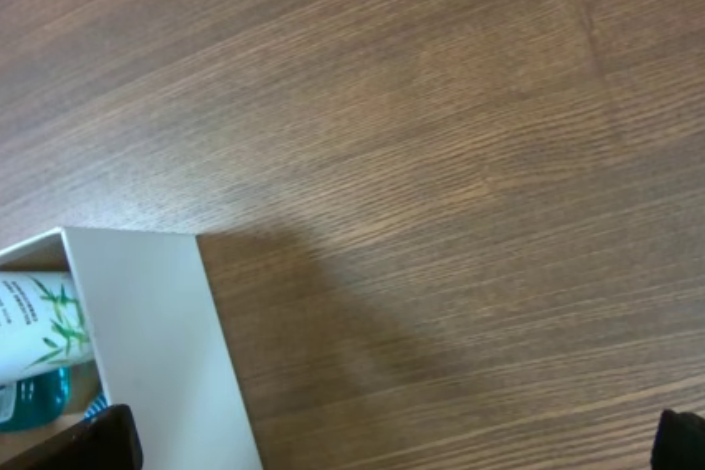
Tell the distance of the fingers tips to the box at <163, 361>. [inches] Number only. Answer: 8.5
Say whether the arm needs to shift left or right to align with the blue bottle at <23, 404>. Answer: left
Depth to the blue bottle at <23, 404>, please. [inches] Number only. Answer: 12.5
